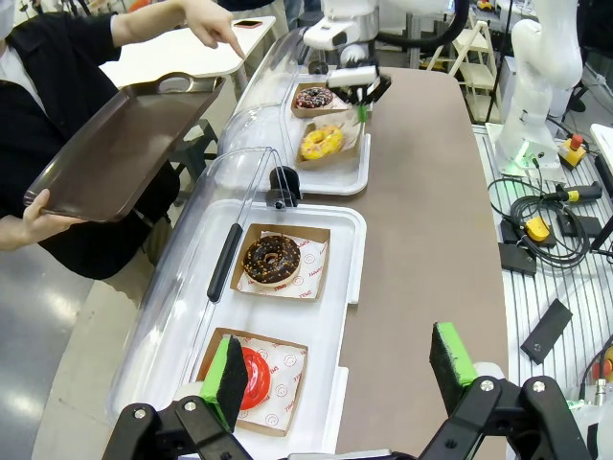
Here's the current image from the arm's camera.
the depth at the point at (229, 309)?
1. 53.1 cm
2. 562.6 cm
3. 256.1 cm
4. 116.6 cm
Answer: 1
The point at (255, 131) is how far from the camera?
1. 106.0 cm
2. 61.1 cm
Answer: 2
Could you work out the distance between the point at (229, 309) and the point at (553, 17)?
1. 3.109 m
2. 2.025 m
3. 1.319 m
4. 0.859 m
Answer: 4
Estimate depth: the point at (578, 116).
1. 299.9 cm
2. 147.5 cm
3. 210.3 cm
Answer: 3
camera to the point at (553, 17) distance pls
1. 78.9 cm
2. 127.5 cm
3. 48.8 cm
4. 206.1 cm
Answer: 3
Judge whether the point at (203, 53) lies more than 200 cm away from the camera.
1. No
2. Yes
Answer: 1
